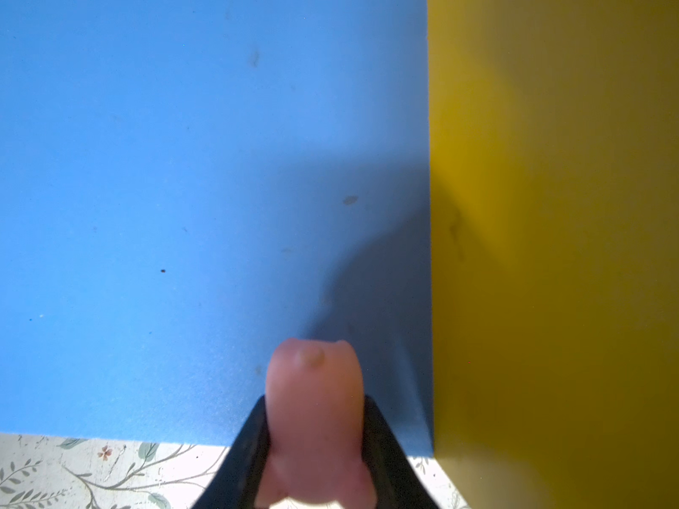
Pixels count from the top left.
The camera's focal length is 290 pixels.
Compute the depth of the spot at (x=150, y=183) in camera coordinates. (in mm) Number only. 113
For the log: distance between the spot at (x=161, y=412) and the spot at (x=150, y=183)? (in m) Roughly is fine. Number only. 0.09
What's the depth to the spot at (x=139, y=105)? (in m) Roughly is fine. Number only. 0.12
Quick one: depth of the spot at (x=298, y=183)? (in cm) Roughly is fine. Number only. 12
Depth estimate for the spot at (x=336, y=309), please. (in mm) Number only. 114
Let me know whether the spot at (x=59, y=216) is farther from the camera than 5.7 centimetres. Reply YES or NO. YES.
